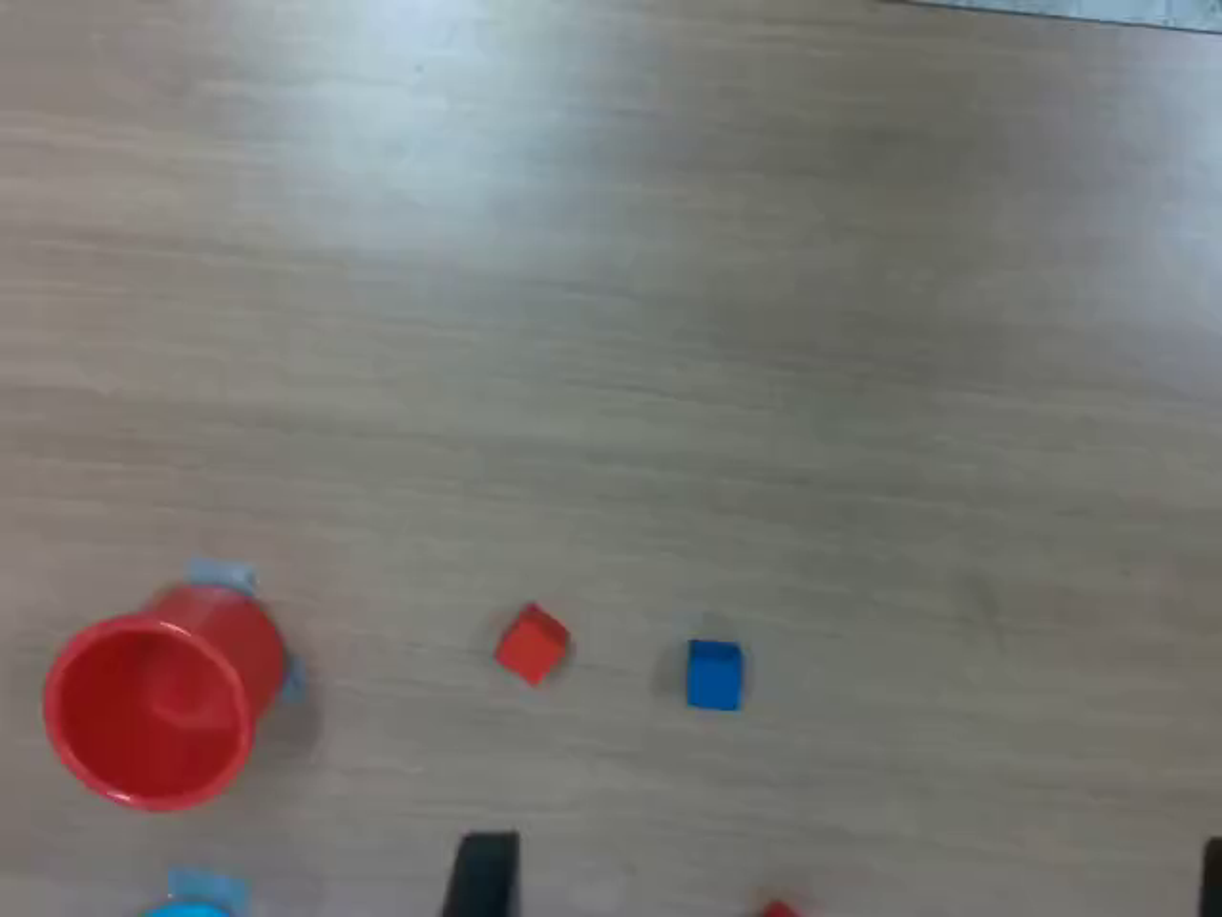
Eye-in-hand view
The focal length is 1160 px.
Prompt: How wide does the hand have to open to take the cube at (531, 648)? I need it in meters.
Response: 0.029m

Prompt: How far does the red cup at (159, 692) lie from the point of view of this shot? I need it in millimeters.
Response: 597mm

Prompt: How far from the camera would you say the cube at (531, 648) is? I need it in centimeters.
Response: 56.4cm

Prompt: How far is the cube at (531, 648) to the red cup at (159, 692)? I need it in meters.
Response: 0.196m

